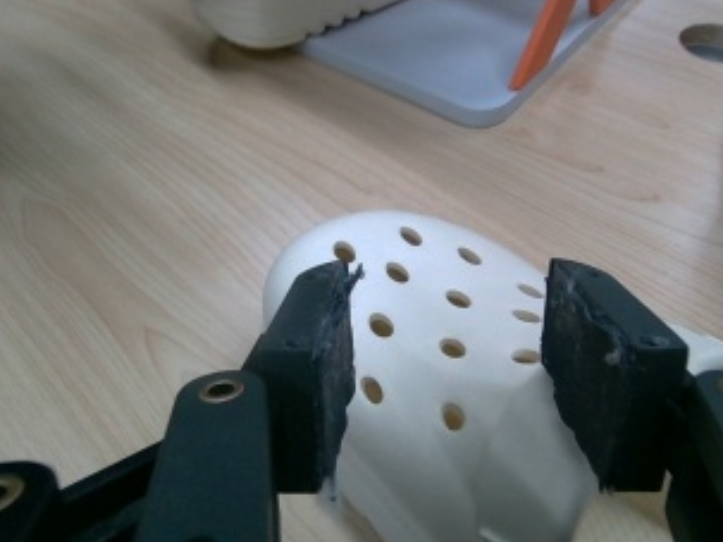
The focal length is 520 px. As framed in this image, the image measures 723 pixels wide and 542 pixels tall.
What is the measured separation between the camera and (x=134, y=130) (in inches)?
13.21

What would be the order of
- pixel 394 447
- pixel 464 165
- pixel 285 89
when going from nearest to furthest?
pixel 394 447 < pixel 464 165 < pixel 285 89

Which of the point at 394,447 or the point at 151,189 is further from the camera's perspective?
the point at 151,189

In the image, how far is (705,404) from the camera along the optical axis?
0.201ft

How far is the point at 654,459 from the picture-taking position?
71mm

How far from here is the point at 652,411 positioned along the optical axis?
0.069 m

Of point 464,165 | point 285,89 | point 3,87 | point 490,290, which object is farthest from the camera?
point 3,87

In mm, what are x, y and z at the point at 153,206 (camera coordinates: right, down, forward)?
(-112, -35, 294)

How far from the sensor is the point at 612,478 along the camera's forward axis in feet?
0.238

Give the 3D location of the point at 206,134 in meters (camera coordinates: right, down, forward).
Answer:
(-0.093, -0.083, 0.326)

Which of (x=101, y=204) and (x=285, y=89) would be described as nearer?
(x=101, y=204)

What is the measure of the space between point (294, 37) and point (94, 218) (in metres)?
0.170

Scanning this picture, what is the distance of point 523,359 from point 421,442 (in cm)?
3.8

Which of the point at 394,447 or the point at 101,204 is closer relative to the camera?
the point at 394,447

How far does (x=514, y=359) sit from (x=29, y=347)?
0.223 meters

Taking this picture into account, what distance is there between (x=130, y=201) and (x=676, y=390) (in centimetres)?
29.1

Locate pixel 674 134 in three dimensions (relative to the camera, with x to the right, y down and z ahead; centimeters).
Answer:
(18.2, -7.9, 28.5)

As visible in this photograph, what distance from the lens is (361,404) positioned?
0.426ft

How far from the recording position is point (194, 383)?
0.072 m

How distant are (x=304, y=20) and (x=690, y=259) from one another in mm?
273

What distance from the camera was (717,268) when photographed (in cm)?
23.0

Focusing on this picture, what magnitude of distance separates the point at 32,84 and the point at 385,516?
39.1 cm

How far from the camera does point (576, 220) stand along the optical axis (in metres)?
0.256
